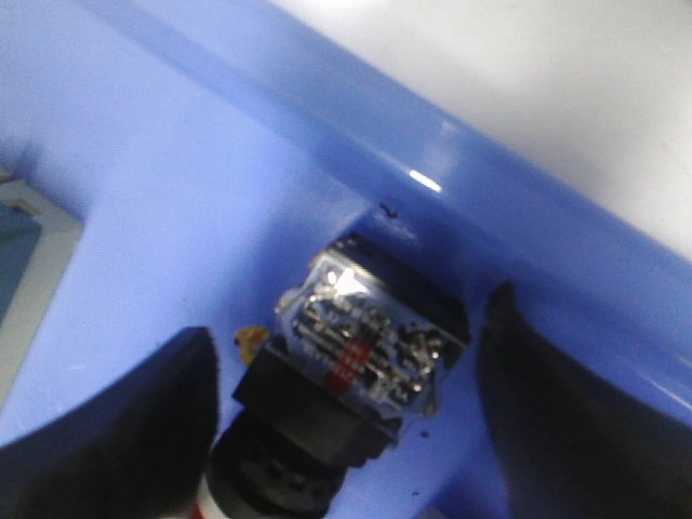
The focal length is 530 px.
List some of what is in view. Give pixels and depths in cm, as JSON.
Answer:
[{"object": "blue plastic tray", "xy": [194, 194], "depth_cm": 14.1}, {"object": "button", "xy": [357, 357], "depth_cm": 10.4}]

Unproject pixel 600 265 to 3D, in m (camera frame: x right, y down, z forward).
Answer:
(0.046, 0.005, 0.097)

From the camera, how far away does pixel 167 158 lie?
5.57 inches

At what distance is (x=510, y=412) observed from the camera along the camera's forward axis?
10.2cm

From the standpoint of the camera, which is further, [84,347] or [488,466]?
[84,347]

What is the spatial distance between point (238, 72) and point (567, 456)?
9.1 centimetres

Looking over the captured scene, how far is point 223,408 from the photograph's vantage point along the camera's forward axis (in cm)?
14.7

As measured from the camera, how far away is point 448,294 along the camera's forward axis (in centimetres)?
12.4

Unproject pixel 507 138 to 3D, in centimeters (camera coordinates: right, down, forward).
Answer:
(3.8, -2.3, 12.5)

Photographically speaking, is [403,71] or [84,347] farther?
[84,347]

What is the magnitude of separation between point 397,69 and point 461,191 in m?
0.04

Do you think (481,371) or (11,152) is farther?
(11,152)

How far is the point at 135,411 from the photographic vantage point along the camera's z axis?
8.2 cm

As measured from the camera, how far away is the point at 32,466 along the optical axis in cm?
6.4

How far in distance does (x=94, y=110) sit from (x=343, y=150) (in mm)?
75

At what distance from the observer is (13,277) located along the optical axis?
134 mm

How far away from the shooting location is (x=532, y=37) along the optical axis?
12.1cm
